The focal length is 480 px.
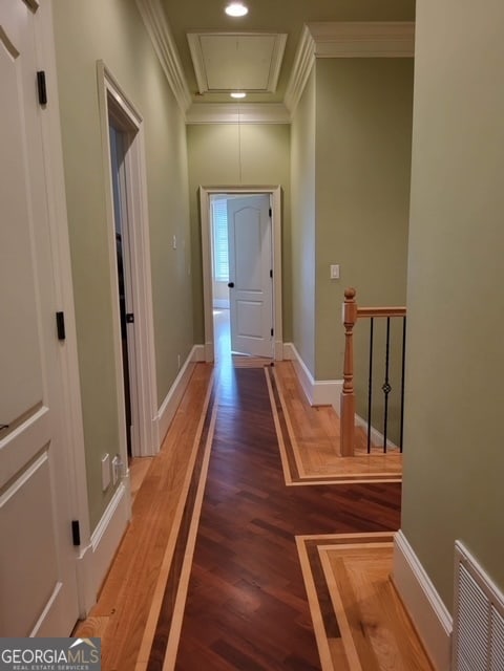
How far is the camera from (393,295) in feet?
13.7

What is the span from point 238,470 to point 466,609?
1869 millimetres

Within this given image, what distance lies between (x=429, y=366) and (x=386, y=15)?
10.4 ft

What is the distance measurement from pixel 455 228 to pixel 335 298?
278 centimetres

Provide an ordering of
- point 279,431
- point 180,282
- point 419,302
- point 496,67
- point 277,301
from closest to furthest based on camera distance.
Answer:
point 496,67, point 419,302, point 279,431, point 180,282, point 277,301

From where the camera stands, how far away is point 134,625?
68.7 inches

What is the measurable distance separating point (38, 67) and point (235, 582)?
79.7 inches

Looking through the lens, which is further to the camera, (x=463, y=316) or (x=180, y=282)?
(x=180, y=282)

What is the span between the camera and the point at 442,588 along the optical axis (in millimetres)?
1503

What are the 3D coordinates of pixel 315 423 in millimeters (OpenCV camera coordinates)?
(510, 703, 3822)

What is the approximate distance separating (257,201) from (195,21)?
2.56 meters

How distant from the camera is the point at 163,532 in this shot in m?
2.36

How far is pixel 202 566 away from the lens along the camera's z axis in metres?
2.08

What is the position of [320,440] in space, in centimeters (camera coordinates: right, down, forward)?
(50, 77, 346)

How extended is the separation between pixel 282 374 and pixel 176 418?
173 centimetres

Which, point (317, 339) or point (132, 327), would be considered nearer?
point (132, 327)

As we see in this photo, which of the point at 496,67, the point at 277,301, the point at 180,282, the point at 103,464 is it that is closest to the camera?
the point at 496,67

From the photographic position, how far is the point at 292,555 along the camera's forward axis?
7.07ft

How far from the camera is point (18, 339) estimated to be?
1.34m

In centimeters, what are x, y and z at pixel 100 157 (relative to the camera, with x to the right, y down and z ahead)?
(-69, -81, 216)

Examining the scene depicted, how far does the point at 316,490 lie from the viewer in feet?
9.04

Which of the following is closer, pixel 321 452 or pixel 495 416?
pixel 495 416

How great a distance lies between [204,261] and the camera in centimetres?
595
